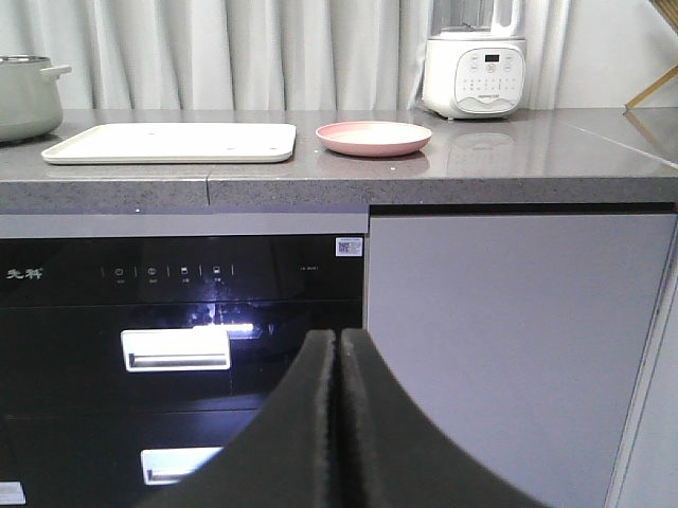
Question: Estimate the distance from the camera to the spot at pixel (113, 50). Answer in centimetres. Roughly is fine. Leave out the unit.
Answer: 125

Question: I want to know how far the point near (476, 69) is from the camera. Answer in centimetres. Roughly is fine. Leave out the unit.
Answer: 109

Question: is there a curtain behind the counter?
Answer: Yes, a pale pleated curtain hangs behind it.

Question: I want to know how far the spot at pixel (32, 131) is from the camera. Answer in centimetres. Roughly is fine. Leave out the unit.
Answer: 91

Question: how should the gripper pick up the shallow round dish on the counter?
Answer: Pinch it by the rim and keep it level as you lift.

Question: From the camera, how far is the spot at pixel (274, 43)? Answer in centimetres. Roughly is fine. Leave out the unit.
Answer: 125

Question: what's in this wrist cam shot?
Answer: A kitchen counter with a pot, a white tray or board, a pink plate and a white cooker on it, above a black built-in appliance and a plain grey panel, with a dark gripper at the bottom.

